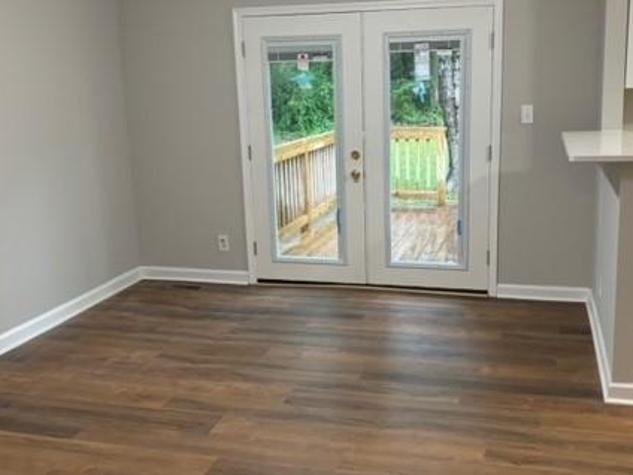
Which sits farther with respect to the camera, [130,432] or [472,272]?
[472,272]

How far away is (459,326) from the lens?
4155 millimetres

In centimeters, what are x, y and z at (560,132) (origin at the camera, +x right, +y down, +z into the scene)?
(157, -68, 430)

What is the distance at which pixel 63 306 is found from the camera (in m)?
4.55

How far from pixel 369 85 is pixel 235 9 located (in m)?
1.08

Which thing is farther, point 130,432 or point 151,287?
point 151,287

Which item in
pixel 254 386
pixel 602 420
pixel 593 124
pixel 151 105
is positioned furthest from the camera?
pixel 151 105

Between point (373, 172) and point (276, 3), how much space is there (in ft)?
4.34

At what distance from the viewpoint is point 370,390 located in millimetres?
3352

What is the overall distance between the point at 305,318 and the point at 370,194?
1008 mm

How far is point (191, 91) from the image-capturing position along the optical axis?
4987 millimetres

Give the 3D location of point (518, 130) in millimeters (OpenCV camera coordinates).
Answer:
(1319, -696, 4385)

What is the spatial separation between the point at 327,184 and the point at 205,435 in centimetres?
233

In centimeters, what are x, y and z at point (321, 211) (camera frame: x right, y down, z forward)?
(4, -19, 499)

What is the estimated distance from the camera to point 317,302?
4.72 meters

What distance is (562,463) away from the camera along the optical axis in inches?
104

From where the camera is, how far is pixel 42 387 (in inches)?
140

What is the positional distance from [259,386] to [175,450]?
653mm

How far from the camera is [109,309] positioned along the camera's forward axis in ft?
15.5

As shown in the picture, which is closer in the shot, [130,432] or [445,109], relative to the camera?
[130,432]

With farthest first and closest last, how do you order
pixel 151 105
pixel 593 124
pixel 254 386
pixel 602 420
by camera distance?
pixel 151 105 > pixel 593 124 > pixel 254 386 > pixel 602 420

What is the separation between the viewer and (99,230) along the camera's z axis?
4.91 m

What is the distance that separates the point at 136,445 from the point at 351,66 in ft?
9.22
